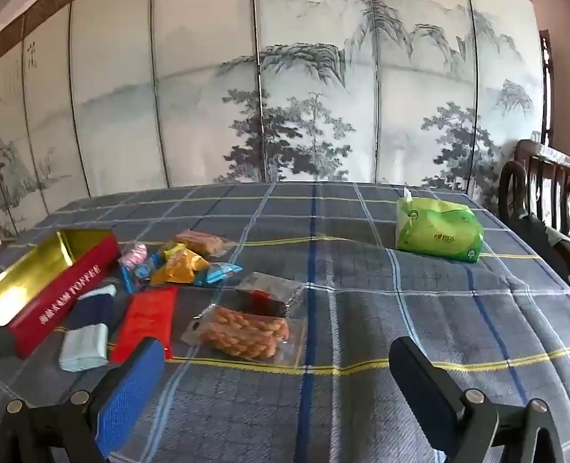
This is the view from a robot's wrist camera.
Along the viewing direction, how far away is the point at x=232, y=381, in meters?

Depth: 0.192 meters.

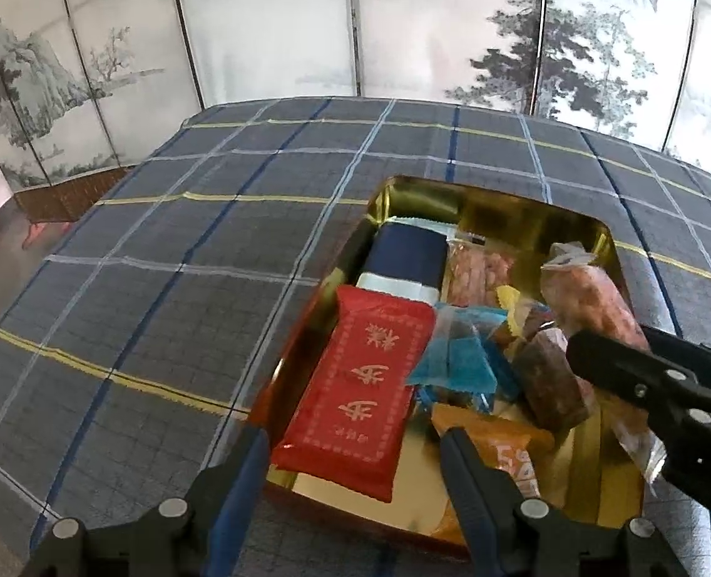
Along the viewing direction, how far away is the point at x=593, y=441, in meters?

Depth: 0.177 meters.

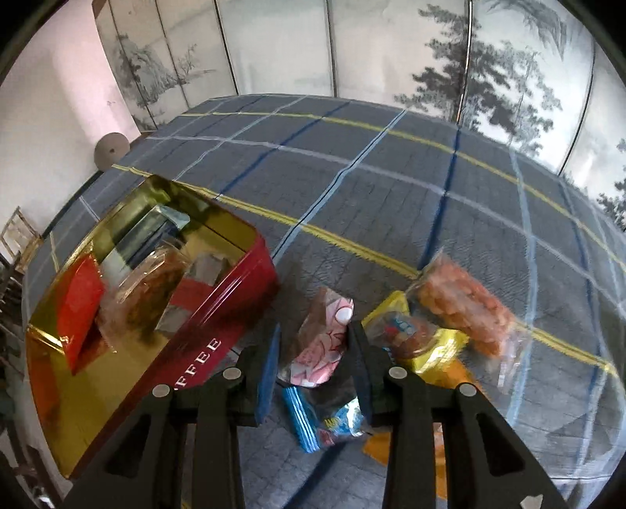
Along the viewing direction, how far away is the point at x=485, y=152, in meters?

Depth: 0.261 meters.

